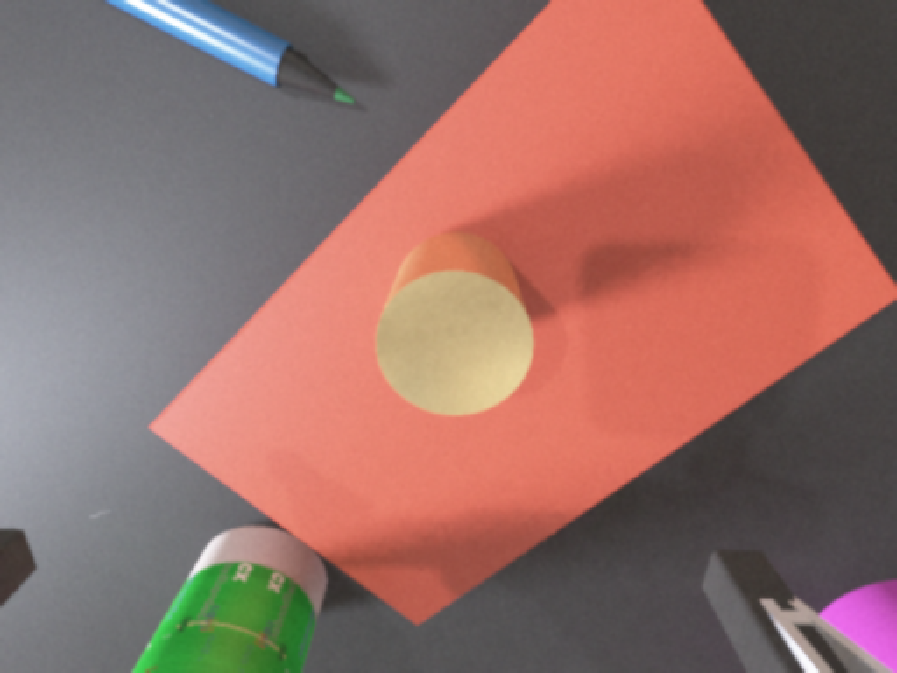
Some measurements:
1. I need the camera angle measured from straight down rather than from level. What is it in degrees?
23°
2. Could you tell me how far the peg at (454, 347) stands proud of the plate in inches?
1.2 inches
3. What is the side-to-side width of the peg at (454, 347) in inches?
1.1 inches
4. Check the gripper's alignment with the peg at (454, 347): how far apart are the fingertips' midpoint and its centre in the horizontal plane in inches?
1.0 inches
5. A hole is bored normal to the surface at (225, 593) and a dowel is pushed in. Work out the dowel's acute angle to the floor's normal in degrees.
90°
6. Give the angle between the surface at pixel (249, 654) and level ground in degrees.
90°
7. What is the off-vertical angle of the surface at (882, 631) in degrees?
8°
